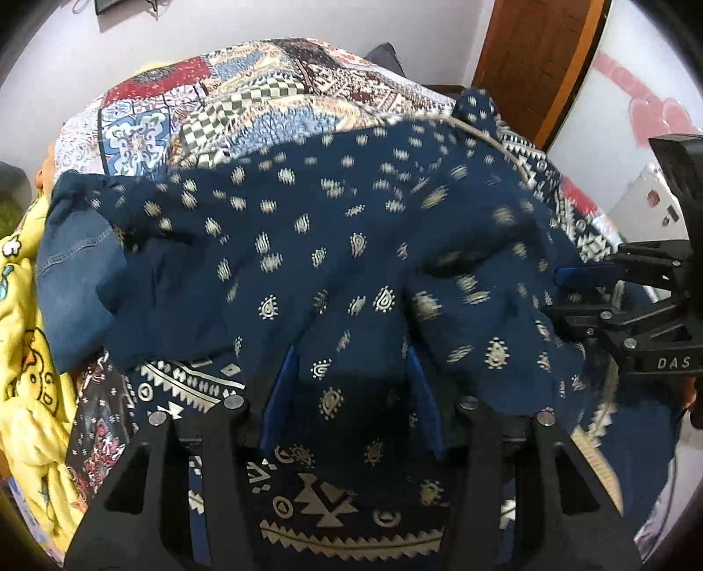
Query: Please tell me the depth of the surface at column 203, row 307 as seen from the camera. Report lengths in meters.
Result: Approximately 0.140 m.
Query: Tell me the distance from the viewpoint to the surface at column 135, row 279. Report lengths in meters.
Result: Approximately 0.143 m.
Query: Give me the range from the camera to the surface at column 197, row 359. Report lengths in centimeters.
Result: Approximately 13.3 cm.
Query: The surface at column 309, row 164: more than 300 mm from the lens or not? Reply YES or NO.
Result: NO.
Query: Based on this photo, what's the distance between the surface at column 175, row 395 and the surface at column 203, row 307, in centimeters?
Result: Approximately 5.7 cm.
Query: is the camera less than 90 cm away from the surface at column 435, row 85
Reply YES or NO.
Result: NO.
